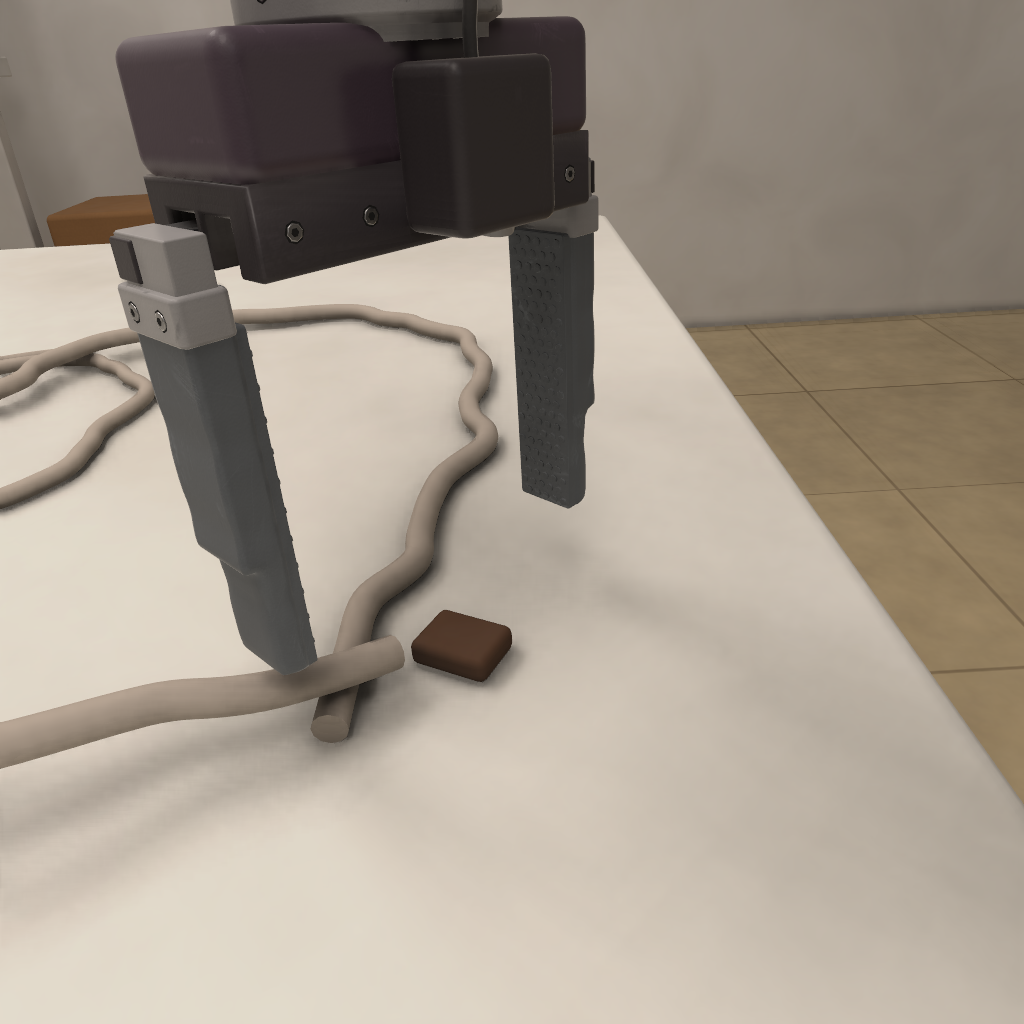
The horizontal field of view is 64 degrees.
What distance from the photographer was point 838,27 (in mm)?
2482

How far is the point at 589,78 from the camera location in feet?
8.30

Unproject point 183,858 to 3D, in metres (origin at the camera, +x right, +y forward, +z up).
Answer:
(-0.090, 0.226, -0.095)

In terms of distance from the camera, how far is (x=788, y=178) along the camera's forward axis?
105.90 inches

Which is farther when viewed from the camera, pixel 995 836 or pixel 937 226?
pixel 937 226

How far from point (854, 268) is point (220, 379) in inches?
119.90

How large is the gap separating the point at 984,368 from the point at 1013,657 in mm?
1421

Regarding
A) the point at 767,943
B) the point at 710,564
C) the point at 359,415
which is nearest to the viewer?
the point at 767,943

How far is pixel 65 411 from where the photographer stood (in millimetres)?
526

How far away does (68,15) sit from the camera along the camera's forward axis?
2.41m

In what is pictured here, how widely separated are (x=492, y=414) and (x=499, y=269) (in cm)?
36.0

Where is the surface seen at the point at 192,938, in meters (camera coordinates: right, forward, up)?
(-0.080, 0.205, -0.106)

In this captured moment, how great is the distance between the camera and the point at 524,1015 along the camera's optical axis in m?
0.18

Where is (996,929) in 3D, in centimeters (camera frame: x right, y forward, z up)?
(11.6, 19.7, -10.0)

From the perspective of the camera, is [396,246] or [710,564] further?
[710,564]

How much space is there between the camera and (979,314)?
9.503 feet

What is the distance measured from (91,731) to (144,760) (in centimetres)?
3.6

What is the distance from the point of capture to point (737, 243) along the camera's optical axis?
2.79 m

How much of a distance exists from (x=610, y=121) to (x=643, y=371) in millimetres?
2360

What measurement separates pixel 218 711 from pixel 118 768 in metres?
0.04

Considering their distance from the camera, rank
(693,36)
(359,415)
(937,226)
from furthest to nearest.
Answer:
(937,226)
(693,36)
(359,415)

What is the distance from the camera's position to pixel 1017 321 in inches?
110.62
